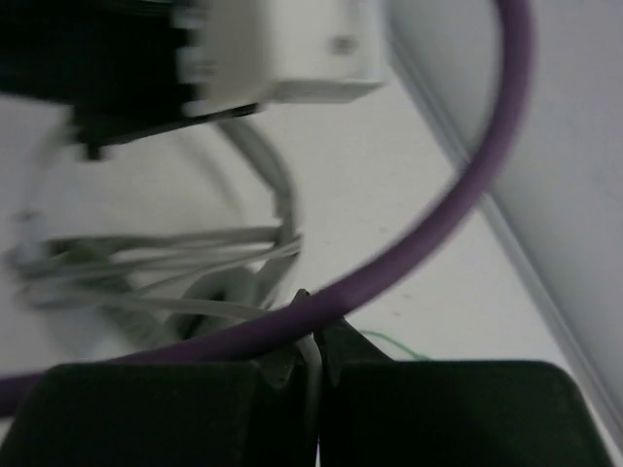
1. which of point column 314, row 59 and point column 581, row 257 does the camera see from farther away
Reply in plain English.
Point column 581, row 257 is the more distant one.
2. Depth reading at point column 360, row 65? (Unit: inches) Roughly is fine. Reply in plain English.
Estimated at 5 inches.
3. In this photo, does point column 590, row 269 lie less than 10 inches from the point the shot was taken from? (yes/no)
no
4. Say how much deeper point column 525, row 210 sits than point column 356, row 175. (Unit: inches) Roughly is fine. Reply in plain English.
It's 3 inches deeper.
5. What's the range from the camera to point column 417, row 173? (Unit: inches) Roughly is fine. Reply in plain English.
Close to 21 inches.
